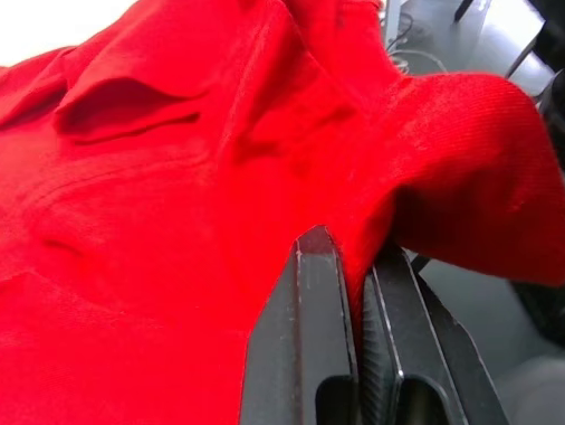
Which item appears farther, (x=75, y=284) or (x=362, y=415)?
(x=75, y=284)

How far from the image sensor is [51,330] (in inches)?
4.88

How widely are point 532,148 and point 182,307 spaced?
3.55 inches

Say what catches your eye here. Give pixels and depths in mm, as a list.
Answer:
- t-shirt [155, 216]: 145 mm

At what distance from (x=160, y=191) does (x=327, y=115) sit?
0.208 ft

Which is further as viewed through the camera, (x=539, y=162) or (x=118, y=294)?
(x=118, y=294)

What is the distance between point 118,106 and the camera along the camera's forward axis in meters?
0.184

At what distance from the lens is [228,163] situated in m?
0.144

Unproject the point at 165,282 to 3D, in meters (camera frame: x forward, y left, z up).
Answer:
(0.125, 0.033, -0.020)

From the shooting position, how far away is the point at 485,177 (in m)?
0.069

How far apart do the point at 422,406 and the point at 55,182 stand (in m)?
0.158

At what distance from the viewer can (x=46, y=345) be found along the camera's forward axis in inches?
4.75

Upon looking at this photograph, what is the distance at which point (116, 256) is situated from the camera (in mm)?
136

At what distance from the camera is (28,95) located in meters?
0.213

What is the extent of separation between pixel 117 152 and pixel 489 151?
0.483ft

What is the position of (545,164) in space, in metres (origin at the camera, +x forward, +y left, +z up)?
(0.069, -0.042, 0.008)

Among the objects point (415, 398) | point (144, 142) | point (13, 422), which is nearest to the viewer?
point (415, 398)

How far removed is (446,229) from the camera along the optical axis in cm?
7.8
